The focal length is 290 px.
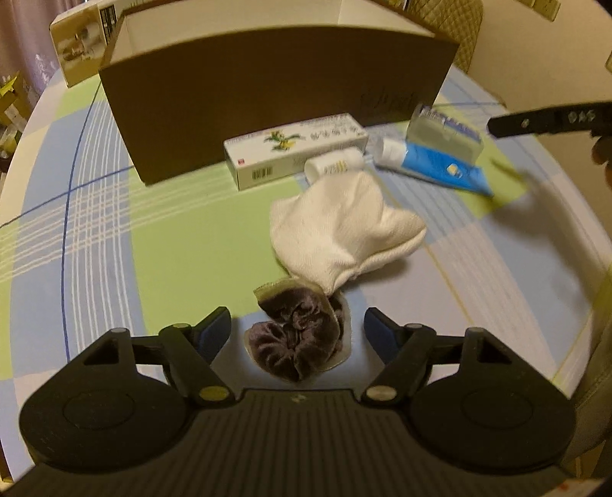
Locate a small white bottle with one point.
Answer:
[333,165]

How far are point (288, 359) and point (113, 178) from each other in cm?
23.3

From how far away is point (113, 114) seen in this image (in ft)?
0.513

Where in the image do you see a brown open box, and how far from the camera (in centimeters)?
(274,99), 21.5 centimeters

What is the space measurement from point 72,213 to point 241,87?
193 millimetres

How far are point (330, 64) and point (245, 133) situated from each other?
0.095 meters

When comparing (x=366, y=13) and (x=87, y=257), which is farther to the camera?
(x=366, y=13)

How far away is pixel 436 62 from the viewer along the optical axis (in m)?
0.237

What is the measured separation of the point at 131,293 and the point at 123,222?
0.219 ft

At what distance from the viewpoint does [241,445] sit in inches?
1.73

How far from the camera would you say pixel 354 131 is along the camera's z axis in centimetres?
24.6

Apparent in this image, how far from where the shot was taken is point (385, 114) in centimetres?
28.4

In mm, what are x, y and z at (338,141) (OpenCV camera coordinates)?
(34, -89, 237)

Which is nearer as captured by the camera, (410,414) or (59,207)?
(410,414)

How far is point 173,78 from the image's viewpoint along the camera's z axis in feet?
0.519

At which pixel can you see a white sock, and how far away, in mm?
[340, 233], 161 mm

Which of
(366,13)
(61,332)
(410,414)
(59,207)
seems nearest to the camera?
(410,414)

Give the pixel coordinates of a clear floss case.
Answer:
[444,131]

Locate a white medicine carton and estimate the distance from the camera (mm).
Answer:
[295, 150], 226 mm

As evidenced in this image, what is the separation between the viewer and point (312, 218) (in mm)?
174

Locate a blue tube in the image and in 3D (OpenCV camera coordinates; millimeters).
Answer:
(435,167), at (133, -74, 249)

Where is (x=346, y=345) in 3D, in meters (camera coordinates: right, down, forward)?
(0.030, 0.064, 0.169)

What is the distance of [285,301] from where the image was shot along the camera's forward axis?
142 mm
